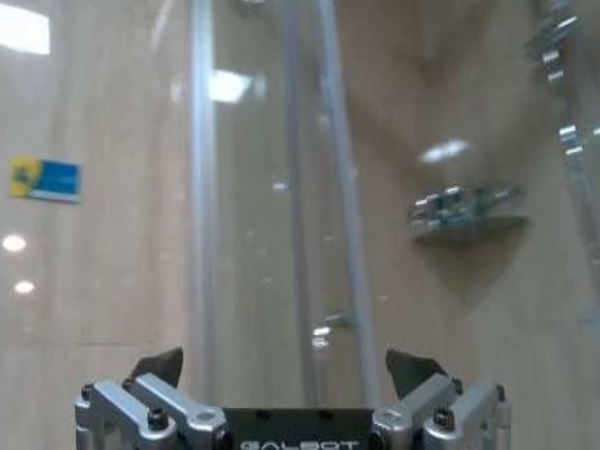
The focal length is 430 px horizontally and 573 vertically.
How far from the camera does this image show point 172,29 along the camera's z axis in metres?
0.958

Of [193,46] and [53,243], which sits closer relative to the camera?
[53,243]

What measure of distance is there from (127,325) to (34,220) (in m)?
0.224

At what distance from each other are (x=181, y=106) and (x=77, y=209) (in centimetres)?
27.8

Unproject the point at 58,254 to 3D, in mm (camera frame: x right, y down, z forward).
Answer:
(-445, 41, 745)

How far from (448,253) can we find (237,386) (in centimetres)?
64.8

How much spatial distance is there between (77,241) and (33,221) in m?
0.082

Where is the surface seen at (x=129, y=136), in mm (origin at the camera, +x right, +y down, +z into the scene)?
(-354, -137, 850)

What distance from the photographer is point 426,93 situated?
1.298 metres

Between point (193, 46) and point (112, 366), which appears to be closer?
point (112, 366)

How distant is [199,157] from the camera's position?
2.968 feet

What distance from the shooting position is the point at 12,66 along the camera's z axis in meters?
0.775

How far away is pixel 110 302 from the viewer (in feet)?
2.506

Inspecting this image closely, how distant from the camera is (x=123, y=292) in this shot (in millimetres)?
778

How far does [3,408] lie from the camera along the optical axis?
653mm

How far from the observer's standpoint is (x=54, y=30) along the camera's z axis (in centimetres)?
82.5

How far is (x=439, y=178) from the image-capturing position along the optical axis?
1.234 metres

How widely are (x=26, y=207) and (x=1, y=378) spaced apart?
0.756ft

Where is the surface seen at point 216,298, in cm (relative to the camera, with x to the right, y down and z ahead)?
(-16.9, 11.2, 84.6)

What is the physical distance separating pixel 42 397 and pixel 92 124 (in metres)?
0.396
